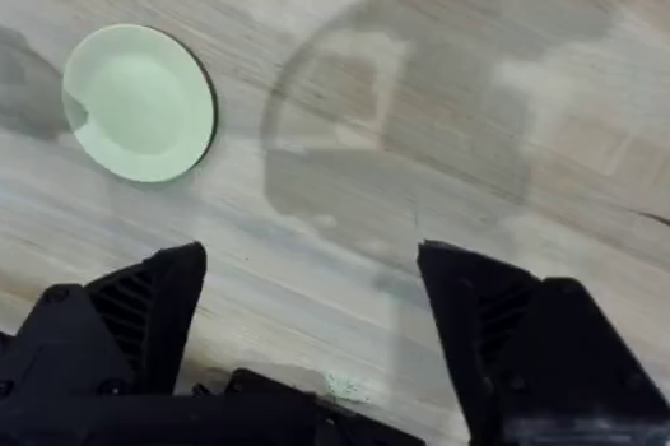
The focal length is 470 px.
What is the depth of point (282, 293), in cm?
40.4
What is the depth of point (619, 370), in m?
0.111
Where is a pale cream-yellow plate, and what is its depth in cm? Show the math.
Location: (138, 89)
Endpoints: (80, 44), (197, 161)
Size in pixels = √((197 − 80)² + (161 − 44)²) = 165 px
Real size ≈ 11.7 cm
Distance = focal length × real size / size in pixels = 470 × 11.7 / 165 = 33.3 cm
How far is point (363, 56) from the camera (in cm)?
32.4
